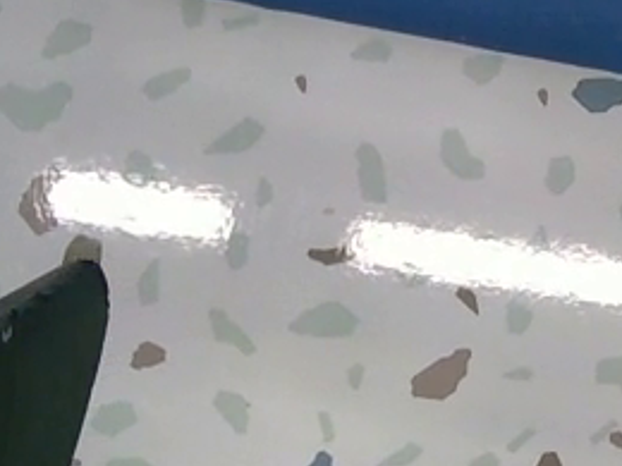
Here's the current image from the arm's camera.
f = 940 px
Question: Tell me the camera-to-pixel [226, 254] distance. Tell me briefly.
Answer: The camera is 29.2 centimetres from pixel [226, 254].

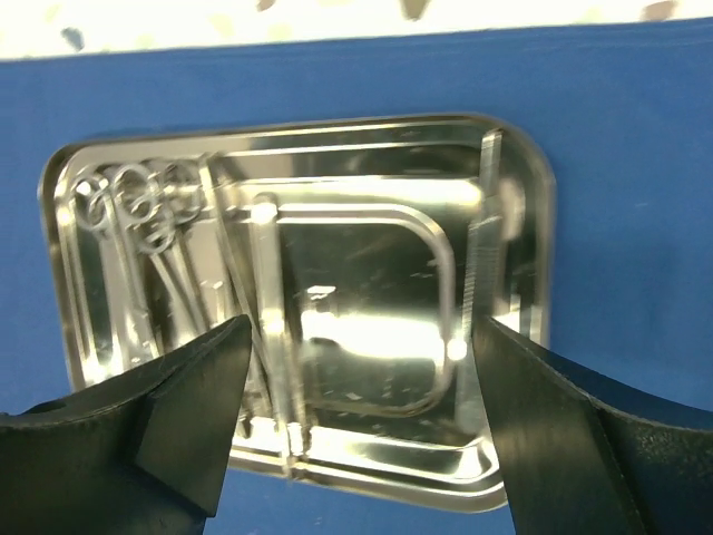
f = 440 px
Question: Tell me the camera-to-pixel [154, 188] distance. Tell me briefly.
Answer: The camera is 21.0 centimetres from pixel [154, 188].

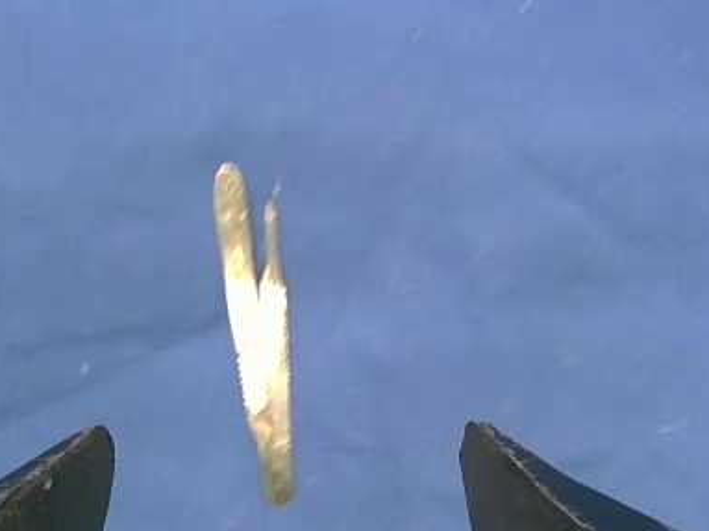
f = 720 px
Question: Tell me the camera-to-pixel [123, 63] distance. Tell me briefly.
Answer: The camera is 27.0 centimetres from pixel [123, 63].

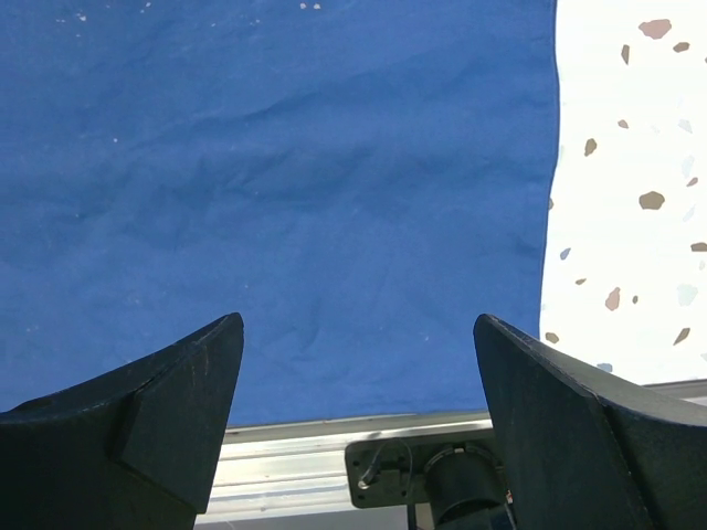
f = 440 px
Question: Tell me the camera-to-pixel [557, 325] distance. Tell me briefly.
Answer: The camera is 35.2 centimetres from pixel [557, 325].

